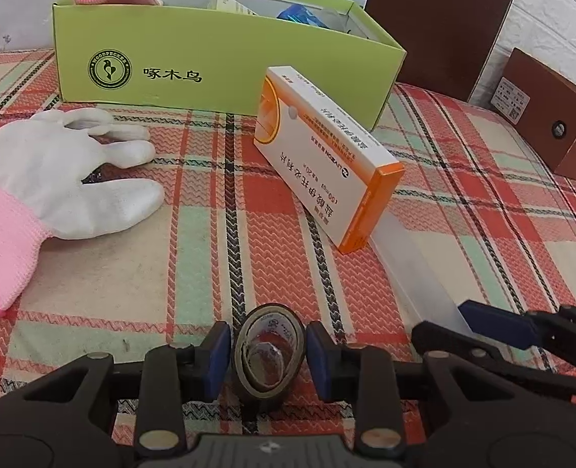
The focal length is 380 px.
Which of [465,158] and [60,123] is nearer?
[60,123]

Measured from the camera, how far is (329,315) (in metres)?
0.193

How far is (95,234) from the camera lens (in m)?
0.172

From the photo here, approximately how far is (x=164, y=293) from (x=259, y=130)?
0.459 feet

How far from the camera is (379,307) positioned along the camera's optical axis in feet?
0.674

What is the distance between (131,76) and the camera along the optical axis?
0.257m

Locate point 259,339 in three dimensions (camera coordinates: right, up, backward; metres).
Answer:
(-0.012, -0.043, -0.151)

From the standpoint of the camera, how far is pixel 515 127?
47.1cm

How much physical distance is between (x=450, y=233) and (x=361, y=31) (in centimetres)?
22.5

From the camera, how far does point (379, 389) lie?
0.080 metres

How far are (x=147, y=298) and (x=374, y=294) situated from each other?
0.124 m

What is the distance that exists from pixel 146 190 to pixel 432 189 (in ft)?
0.762

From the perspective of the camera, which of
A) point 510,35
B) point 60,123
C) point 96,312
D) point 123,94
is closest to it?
point 96,312

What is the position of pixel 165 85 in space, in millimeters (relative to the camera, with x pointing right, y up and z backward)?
(-96, 117, -269)

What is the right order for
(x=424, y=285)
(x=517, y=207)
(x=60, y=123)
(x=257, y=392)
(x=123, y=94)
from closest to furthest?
(x=257, y=392), (x=60, y=123), (x=424, y=285), (x=123, y=94), (x=517, y=207)

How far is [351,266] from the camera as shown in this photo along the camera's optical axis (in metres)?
0.221

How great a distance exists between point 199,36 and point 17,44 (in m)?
0.302

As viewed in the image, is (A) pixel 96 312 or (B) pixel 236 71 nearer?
(A) pixel 96 312

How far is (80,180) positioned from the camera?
170 mm

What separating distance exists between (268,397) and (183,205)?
12.8 centimetres

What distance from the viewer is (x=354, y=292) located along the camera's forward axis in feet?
0.681

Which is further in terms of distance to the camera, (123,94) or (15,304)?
(123,94)

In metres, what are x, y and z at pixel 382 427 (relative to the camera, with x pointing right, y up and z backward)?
(0.019, -0.037, -0.065)
